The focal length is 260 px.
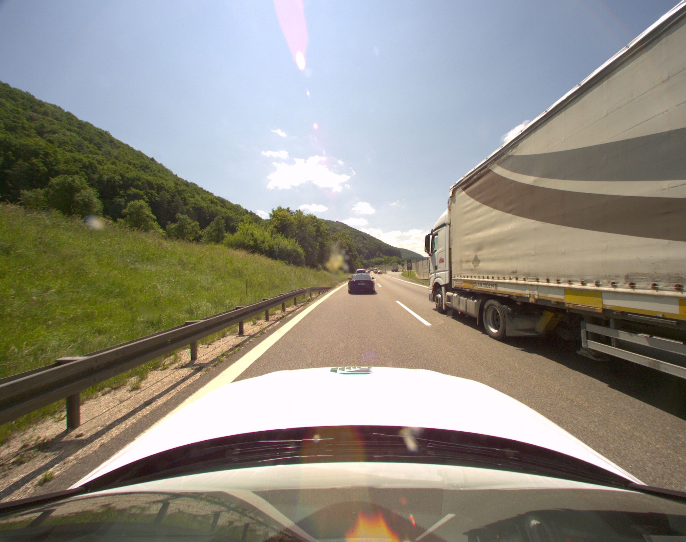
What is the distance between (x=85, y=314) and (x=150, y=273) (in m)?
4.18

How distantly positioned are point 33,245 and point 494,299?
12.8 m

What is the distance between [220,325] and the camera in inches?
200

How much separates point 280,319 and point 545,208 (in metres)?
7.48

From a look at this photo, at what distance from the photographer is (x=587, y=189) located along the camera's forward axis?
3.41 metres

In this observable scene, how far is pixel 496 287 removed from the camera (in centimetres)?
552

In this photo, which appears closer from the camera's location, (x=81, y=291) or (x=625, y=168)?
(x=625, y=168)

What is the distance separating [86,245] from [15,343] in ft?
21.4

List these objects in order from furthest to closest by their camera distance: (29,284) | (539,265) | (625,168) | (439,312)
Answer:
(439,312) → (29,284) → (539,265) → (625,168)

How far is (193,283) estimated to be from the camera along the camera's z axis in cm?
1095

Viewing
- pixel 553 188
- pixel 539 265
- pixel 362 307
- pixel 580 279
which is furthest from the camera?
pixel 362 307

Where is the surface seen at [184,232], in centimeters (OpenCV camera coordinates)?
(-4623, -1038, 7277)

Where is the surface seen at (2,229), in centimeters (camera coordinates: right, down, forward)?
(-1067, -122, 793)

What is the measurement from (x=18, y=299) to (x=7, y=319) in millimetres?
990

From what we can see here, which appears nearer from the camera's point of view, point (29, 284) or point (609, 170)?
point (609, 170)

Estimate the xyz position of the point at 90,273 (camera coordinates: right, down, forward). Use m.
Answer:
(-7.56, 0.11, 7.55)

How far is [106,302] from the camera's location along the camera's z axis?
268 inches

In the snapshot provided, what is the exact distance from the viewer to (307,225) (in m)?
52.6

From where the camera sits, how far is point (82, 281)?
7.13 m

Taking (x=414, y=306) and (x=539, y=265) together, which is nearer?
(x=539, y=265)

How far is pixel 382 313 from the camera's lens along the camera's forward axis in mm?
9287

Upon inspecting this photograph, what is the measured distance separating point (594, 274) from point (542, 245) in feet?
3.17

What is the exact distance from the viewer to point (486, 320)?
6.07 metres
